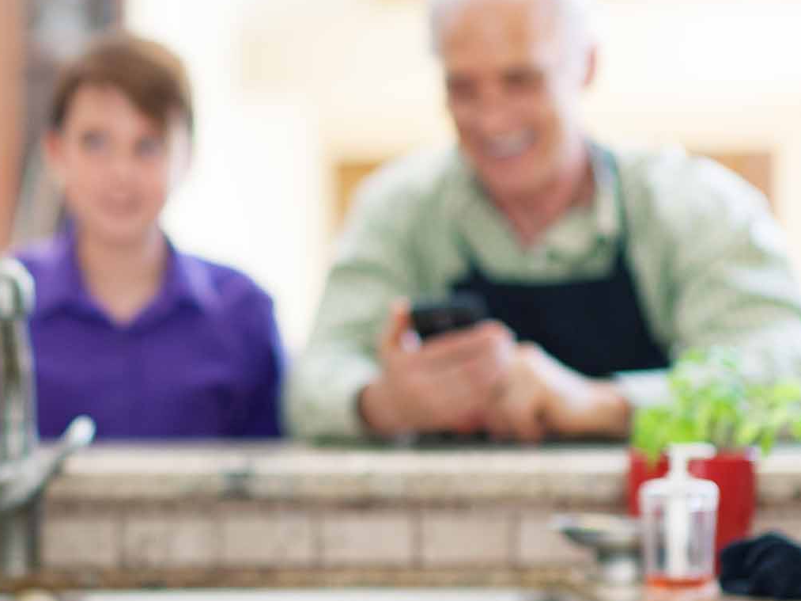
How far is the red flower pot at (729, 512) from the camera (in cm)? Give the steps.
Opposite edges: (626, 502), (757, 502)
True span ≈ 14.1 cm
Apparent span = 757 − 626 = 131 px
Focal length ≈ 4760 px
Distance from the camera = focal length × true span ÷ apparent span = 4760 × 14.1 ÷ 131 = 512.3 cm
